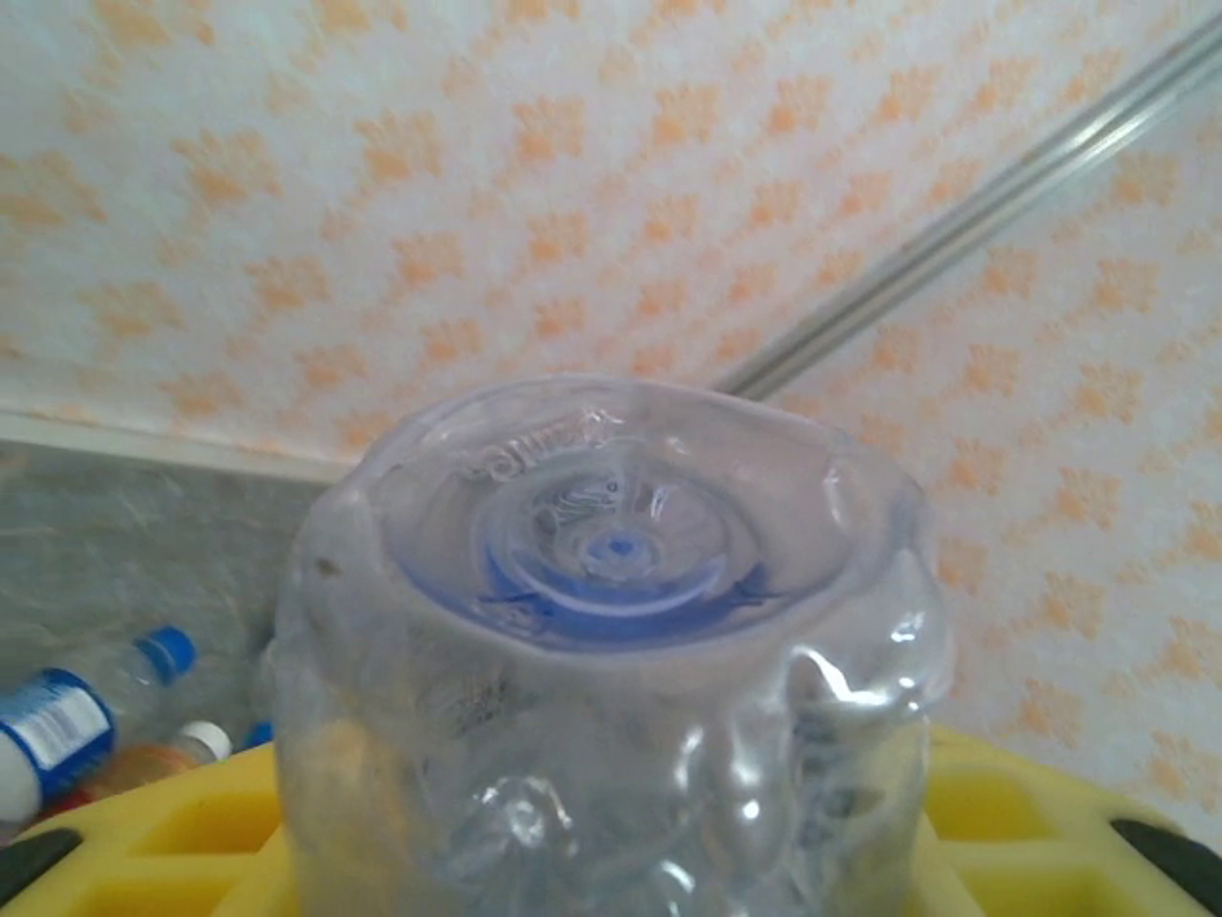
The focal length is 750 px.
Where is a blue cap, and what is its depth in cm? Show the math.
Location: (167, 648)
Endpoints: (154, 631), (184, 673)
Size in pixels = sqrt((184 - 154)^2 + (673 - 631)^2) = 52 px
True size ≈ 3.0 cm
Distance from the camera = focal length * true size / size in pixels = 750 * 3.0 / 52 = 43.3 cm
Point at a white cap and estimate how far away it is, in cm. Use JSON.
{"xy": [201, 730], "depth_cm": 42.8}
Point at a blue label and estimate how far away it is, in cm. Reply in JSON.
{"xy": [58, 721], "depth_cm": 35.5}
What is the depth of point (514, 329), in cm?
63.0
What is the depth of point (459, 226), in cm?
51.3
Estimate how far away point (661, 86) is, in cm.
47.6
